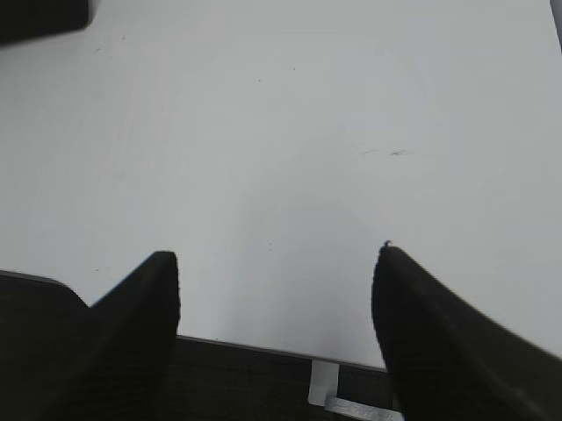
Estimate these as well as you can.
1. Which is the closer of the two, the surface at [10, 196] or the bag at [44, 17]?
The surface at [10, 196]
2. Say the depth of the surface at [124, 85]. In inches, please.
Approximately 15.2 inches
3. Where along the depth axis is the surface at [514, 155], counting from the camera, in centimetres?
Approximately 37.9 centimetres
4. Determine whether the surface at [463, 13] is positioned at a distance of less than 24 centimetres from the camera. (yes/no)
No
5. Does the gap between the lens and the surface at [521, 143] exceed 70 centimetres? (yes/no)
No
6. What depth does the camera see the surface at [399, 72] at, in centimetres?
Approximately 41.2 centimetres
